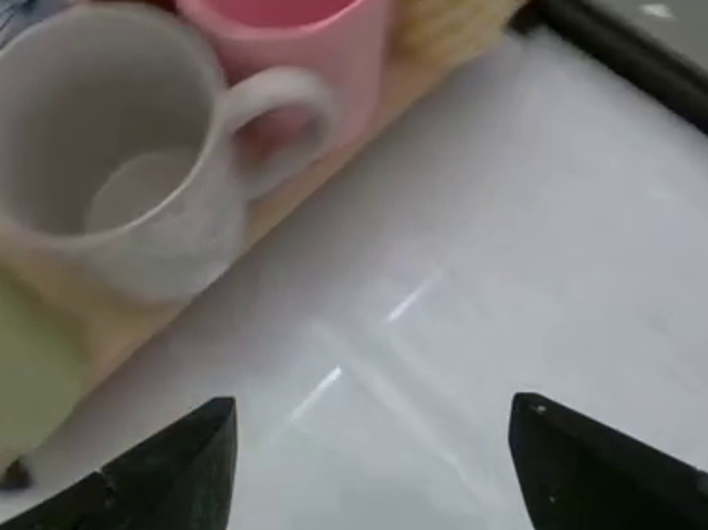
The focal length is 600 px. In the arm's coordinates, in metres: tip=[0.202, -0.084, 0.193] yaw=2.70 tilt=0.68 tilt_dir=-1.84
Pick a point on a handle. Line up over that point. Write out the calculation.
Handle: pixel (283, 88)
Spot straight below the gripper: (386, 475)
Offset right in the image ~ -0.032 m
Offset up in the image ~ 0.130 m
Image right, in the arm's axes = (cos(yaw), sin(yaw)) = (cos(2.70), sin(2.70)) = (-0.904, 0.427)
Image up, in the arm's axes = (-sin(yaw), cos(yaw)) = (-0.427, -0.904)
Move = offset right * image right + offset up * image up = -0.032 * (-0.904, 0.427) + 0.130 * (-0.427, -0.904) = (-0.027, -0.131) m
Goal = tip + move = (0.202, -0.084) + (-0.027, -0.131) = (0.175, -0.215) m
Distance to move = sqrt((-0.027)**2 + (-0.131)**2) = 0.134 m
Lined up already (within 0.02 m)? 0.134 >= 0.02, so no
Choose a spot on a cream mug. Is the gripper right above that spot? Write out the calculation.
Cream mug: pixel (110, 179)
Spot straight below the gripper: (386, 475)
Offset right in the image ~ -0.135 m
Offset up in the image ~ 0.143 m
Image right, in the arm's axes = (cos(yaw), sin(yaw)) = (cos(2.70), sin(2.70)) = (-0.904, 0.427)
Image up, in the arm's axes = (-sin(yaw), cos(yaw)) = (-0.427, -0.904)
Move = offset right * image right + offset up * image up = -0.135 * (-0.904, 0.427) + 0.143 * (-0.427, -0.904) = (0.061, -0.187) m
Goal = tip + move = (0.202, -0.084) + (0.061, -0.187) = (0.263, -0.271) m
Distance to move = sqrt(0.061**2 + (-0.187)**2) = 0.197 m
Lined up (within 0.02 m)? 0.197 >= 0.02, so no
